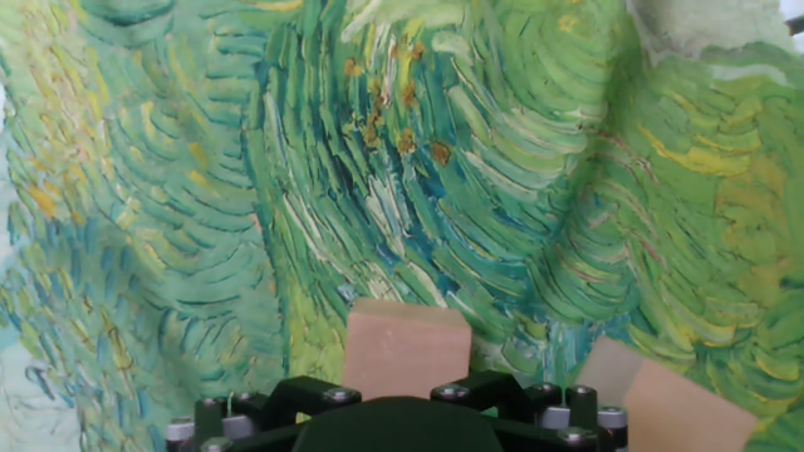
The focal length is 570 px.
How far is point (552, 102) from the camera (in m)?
0.320
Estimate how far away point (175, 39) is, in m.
0.316
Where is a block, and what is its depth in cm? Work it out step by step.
Pixel: (408, 339)
Endpoints: (345, 347), (469, 357)
Size in pixels = sqrt((469 - 345)^2 + (357 - 347)^2) = 124 px
Actual size ≈ 5.7 cm
Distance = focal length * actual size / size in pixels = 570 * 5.7 / 124 = 26.2 cm
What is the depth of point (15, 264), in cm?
31.4
